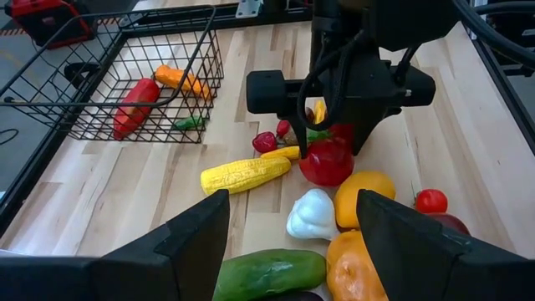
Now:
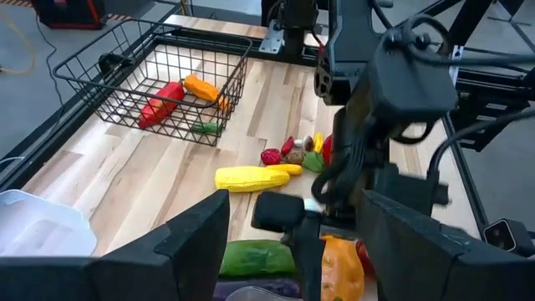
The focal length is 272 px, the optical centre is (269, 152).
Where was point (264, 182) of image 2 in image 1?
[259, 177]
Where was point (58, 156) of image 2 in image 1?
[37, 191]
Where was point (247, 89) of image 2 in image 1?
[229, 66]
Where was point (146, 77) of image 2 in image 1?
[118, 79]
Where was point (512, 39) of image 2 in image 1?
out of view
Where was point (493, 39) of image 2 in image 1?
out of view
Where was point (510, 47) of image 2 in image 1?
out of view
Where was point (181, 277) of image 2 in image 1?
on the gripper
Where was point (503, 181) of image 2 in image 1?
out of view
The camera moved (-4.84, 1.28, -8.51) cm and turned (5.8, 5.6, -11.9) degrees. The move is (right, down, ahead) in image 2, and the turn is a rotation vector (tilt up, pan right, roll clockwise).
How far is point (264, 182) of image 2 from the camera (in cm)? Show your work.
In image 1: (259, 177)
Lens distortion: small
Without the rotation = (259, 177) rotated by (-5.8, -5.6, 11.9) degrees = (224, 200)
Shift in x = 224 - 264 = -40 px
Pixels from centre = 224 - 269 = -45 px
Depth = (focal length * move right - pixels from centre * move ahead) / shift = (272 * (-4.84) - (-45) * (-8.51)) / (-40) = (-1316.48 - 382.95) / (-40) = -1699.43 / (-40) = 42.5 cm
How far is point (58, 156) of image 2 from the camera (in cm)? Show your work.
In image 1: (37, 191)
Lens distortion: small
Without the rotation = (37, 191) rotated by (-5.8, -5.6, 11.9) degrees = (-23, 167)
Shift in x = -23 - 58 = -81 px
Pixels from centre = -23 - 269 = -292 px
Depth = (focal length * move right - pixels from centre * move ahead) / shift = (272 * (-4.84) - (-292) * (-8.51)) / (-81) = (-1316.48 - 2484.92) / (-81) = -3801.4 / (-81) = 46.9 cm
